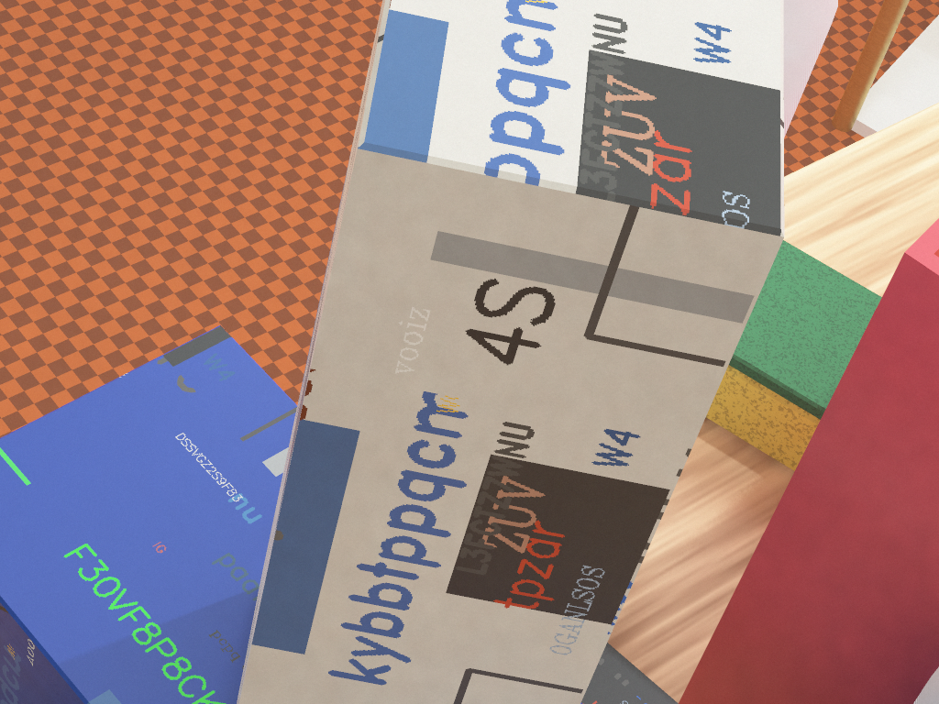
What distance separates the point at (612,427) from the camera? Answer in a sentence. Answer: I'd say 0.362 m.
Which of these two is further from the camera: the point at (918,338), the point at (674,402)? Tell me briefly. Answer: The point at (918,338), by depth.
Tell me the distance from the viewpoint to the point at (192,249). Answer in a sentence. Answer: The camera is 1.796 m from the point at (192,249).
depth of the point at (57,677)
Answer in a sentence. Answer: That's 0.502 m.
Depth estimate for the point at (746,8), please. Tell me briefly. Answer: 0.358 m, roughly.
